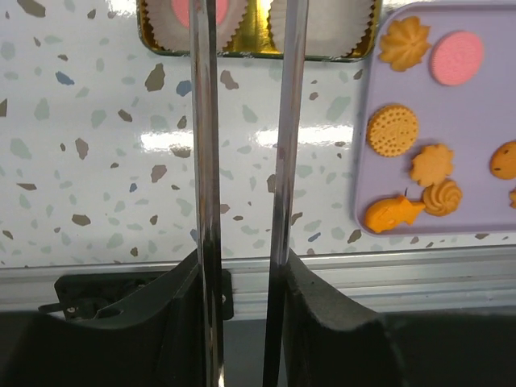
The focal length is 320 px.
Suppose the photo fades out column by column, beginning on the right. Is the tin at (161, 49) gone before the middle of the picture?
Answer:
no
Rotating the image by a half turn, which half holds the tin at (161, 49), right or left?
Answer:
right
